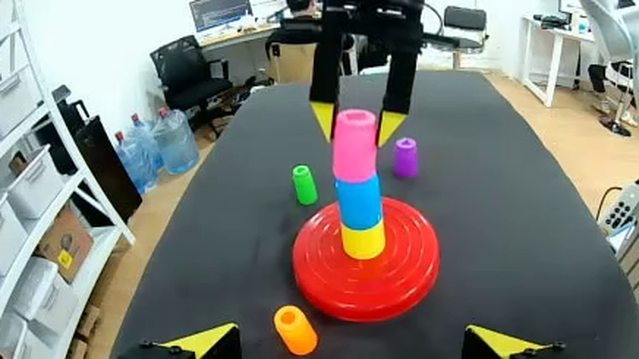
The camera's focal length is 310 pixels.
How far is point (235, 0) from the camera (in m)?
2.294
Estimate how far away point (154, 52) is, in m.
1.863
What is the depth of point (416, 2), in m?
0.147
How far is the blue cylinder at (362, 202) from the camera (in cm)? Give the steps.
True size ≈ 3.9 cm
Endpoints: (339, 205), (380, 201)
Size in pixels = √((380 - 339)² + (205 - 201)²) = 41 px
Distance = focal length × true size / size in pixels = 310 × 3.9 / 41 = 29.5 cm
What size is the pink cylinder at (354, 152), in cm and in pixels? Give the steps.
True size ≈ 6.3 cm
Endpoints: (354, 109), (354, 182)
Size in pixels = 182 - 109 = 73 px
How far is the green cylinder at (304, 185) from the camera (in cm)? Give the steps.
True size ≈ 5.6 cm
Endpoints: (300, 166), (309, 204)
Size in pixels = √((309 - 300)² + (204 - 166)²) = 39 px
Distance = focal length × true size / size in pixels = 310 × 5.6 / 39 = 44.5 cm
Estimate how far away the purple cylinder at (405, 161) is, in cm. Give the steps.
True size ≈ 5.8 cm
Endpoints: (405, 138), (405, 176)
Size in pixels = 176 - 138 = 38 px
Distance = focal length × true size / size in pixels = 310 × 5.8 / 38 = 47.3 cm
